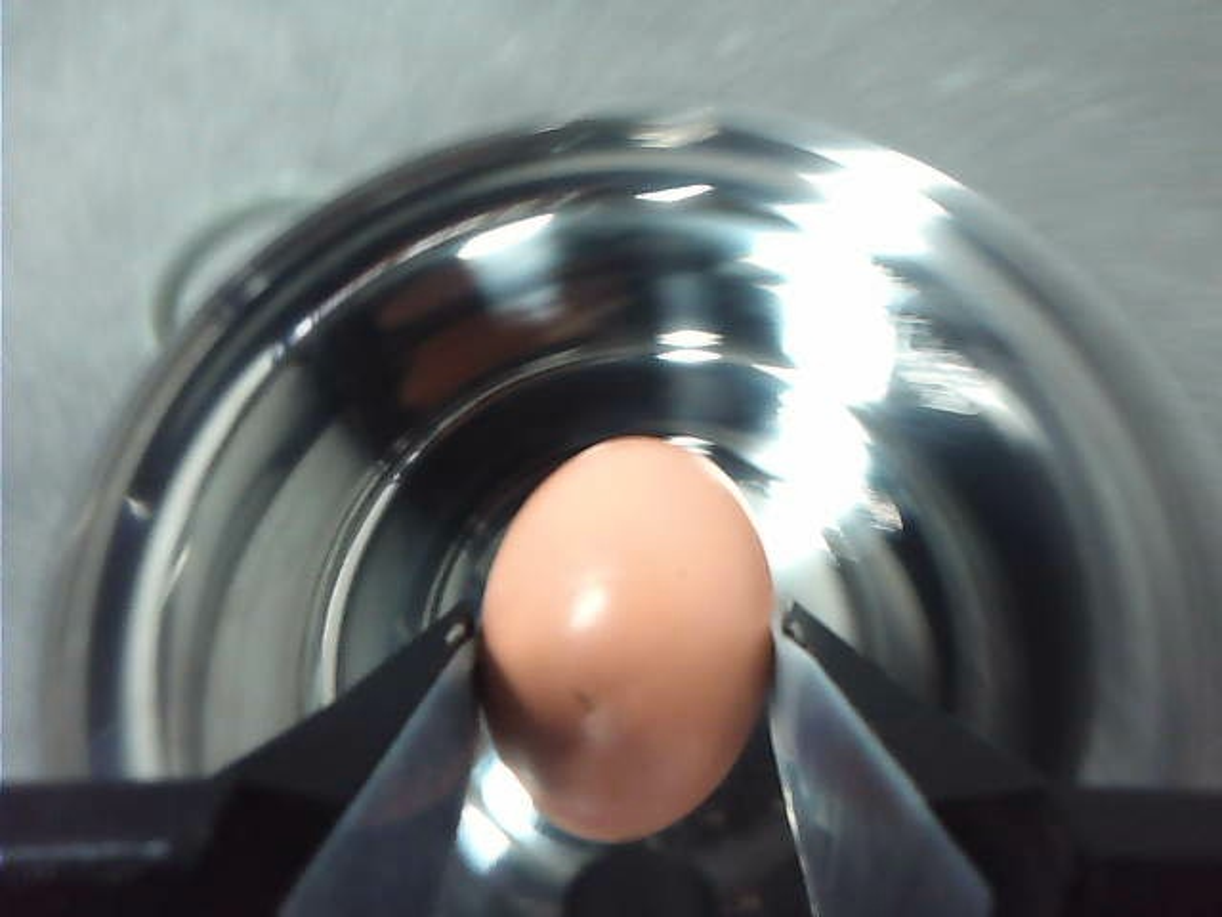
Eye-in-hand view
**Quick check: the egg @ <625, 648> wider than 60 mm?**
no

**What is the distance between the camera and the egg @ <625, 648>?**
approx. 0.104 m

